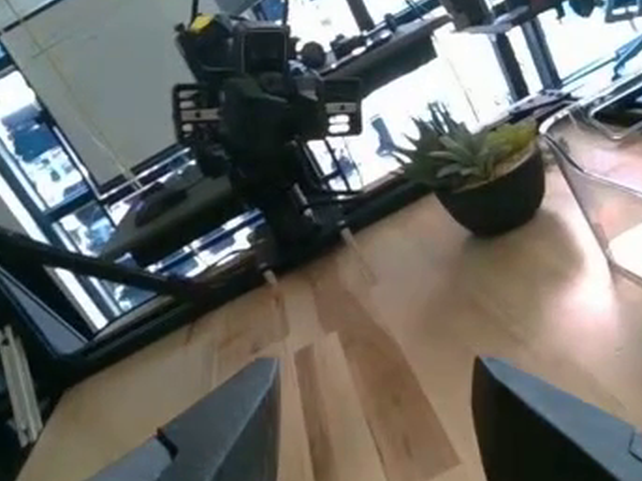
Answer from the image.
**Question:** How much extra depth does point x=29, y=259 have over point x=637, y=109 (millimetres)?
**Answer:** 114 millimetres.

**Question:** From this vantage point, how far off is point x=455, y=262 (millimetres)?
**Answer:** 553 millimetres.

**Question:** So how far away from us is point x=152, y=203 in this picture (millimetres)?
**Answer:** 1258 millimetres.

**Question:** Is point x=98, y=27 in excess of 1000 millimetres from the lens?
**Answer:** Yes.

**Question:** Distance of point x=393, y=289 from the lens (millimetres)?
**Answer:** 566 millimetres.

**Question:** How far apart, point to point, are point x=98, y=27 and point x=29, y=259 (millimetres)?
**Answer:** 2256 millimetres.

